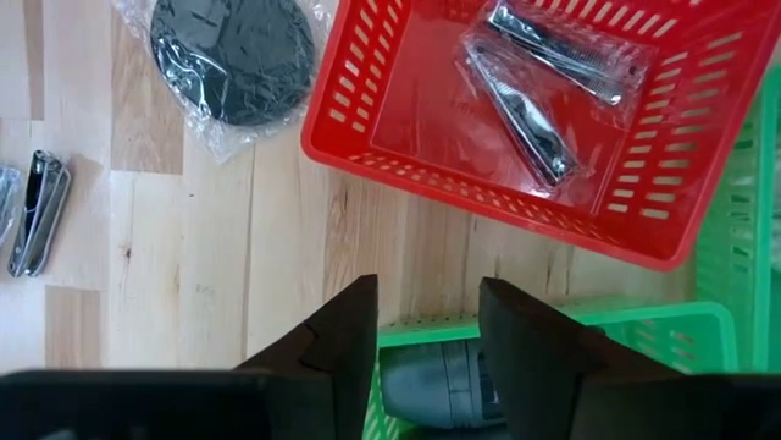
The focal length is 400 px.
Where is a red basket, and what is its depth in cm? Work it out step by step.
Location: (489, 209)
Opposite edges: (335, 20), (733, 140)
Apparent span = √((733 − 335)² + (140 − 20)²) = 416 px
Actual span ≈ 15.2 cm
Depth = focal length × actual span ÷ apparent span = 400 × 15.2 ÷ 416 = 14.6 cm
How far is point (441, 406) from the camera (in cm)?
17.3
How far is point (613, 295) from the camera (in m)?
0.20
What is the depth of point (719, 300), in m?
0.16
